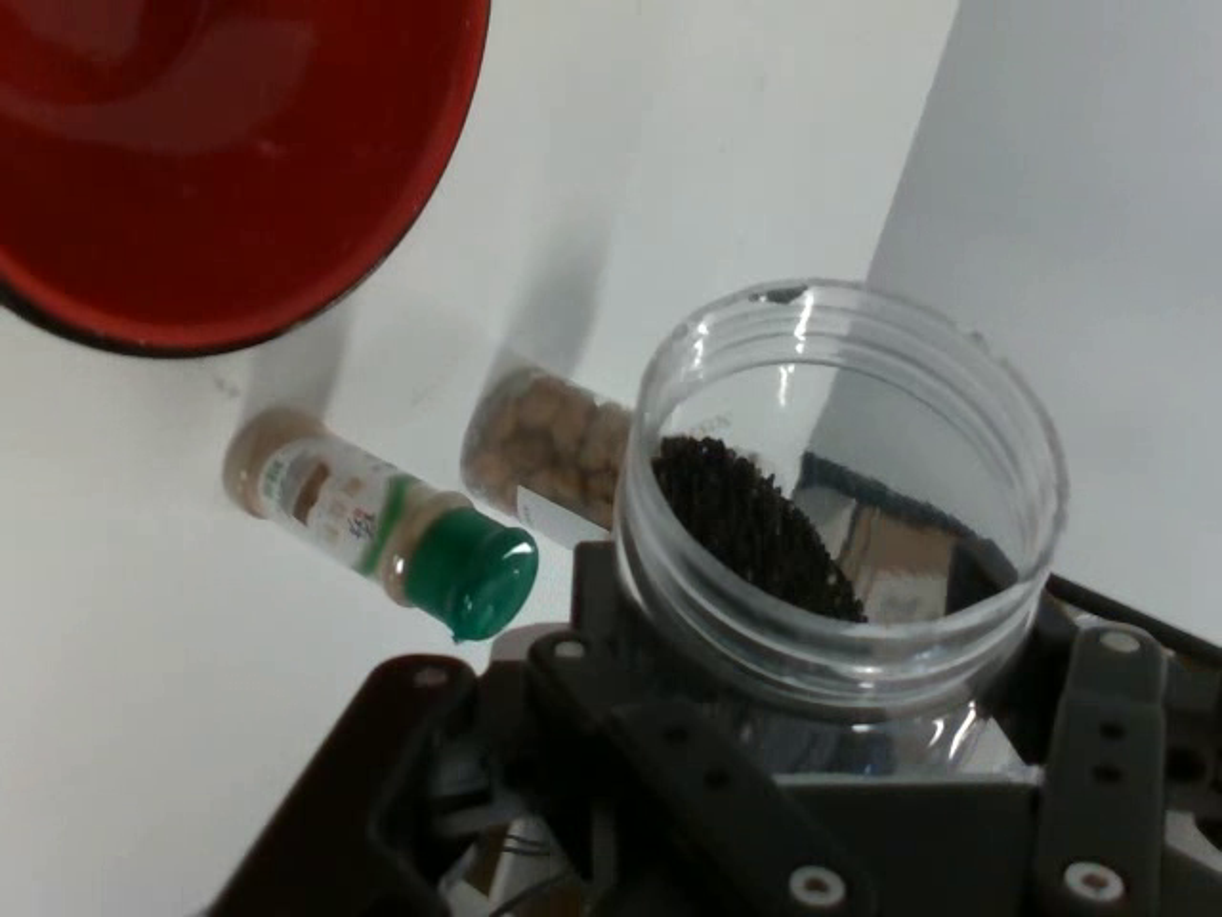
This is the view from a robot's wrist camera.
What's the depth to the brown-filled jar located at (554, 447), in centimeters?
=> 46.1
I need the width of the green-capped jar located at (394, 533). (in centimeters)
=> 3.3
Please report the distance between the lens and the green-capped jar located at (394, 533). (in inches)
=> 13.3
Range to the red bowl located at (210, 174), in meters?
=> 0.294
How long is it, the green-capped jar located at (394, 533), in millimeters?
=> 107
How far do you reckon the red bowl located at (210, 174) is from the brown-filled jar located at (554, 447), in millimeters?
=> 196
